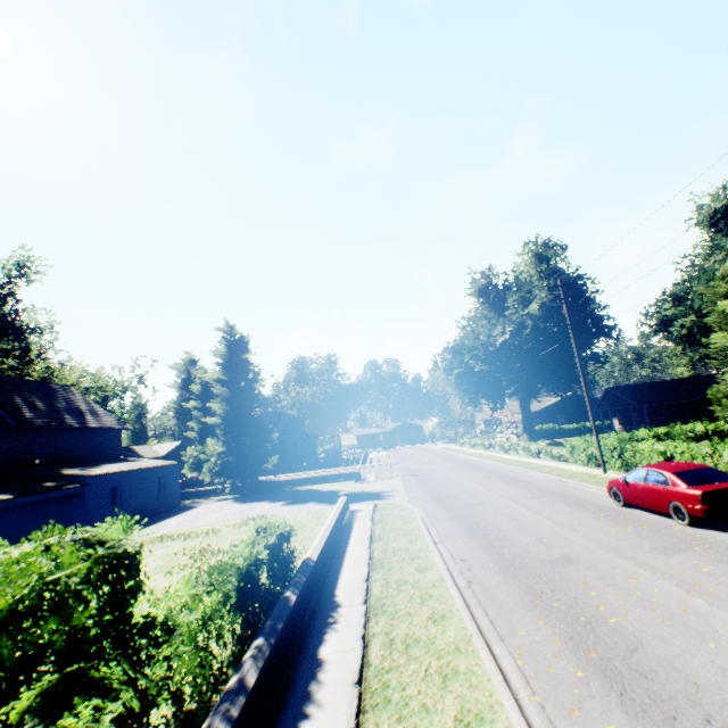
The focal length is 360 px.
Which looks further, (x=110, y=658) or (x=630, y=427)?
(x=630, y=427)

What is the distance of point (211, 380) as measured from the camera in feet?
108

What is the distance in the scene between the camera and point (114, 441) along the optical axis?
101ft

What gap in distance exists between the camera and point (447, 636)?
6.57m

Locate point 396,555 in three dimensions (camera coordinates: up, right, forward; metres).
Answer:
(-5.89, 1.00, 11.19)

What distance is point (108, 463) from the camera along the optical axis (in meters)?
26.5

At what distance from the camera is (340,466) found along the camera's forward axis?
48.8 meters

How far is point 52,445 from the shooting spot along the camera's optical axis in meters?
24.9

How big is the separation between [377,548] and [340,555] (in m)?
1.22

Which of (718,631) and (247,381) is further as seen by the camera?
(247,381)

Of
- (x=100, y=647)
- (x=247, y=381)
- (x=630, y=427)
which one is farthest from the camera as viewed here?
(x=630, y=427)

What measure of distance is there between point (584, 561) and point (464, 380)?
3549cm

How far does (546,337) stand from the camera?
37656 millimetres

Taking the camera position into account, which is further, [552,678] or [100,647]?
[552,678]

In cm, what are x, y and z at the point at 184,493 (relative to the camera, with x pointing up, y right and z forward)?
(-1199, -1664, 3381)

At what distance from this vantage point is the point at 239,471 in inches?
1235

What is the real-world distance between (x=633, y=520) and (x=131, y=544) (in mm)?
14432

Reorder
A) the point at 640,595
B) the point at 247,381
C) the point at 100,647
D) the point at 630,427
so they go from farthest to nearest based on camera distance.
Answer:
the point at 630,427
the point at 247,381
the point at 640,595
the point at 100,647

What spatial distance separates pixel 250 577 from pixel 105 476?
2075 centimetres

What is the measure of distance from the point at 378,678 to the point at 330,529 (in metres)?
7.18

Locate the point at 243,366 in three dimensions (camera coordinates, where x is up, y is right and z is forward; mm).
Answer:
(-263, -11086, 33625)

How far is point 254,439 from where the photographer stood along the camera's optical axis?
33125 millimetres

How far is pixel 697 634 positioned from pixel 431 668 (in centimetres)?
442
